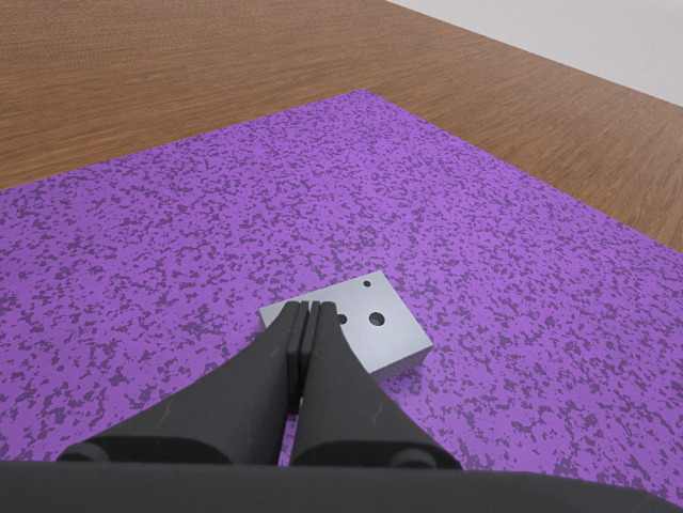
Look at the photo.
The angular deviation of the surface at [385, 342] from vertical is 90 degrees.
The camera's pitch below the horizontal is 47 degrees.
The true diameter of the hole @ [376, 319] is 13mm.
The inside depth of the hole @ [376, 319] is 10mm.
